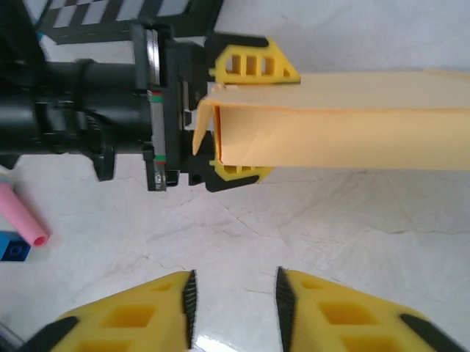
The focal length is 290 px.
Straight-line range from the fingertips to the box at x=345, y=135: nine centimetres.
Looking down the gripper's axis, the fingertips are behind the pink cylinder at x=22, y=215 by twenty-seven centimetres.
The z-distance from the camera to the small blue block at x=13, y=248 is thirty-nine centimetres.
The sideways correction needed to align the end effector with the small blue block at x=13, y=248 is thirty centimetres to the left.
The pink cylinder at x=22, y=215 is positioned to the gripper's left.
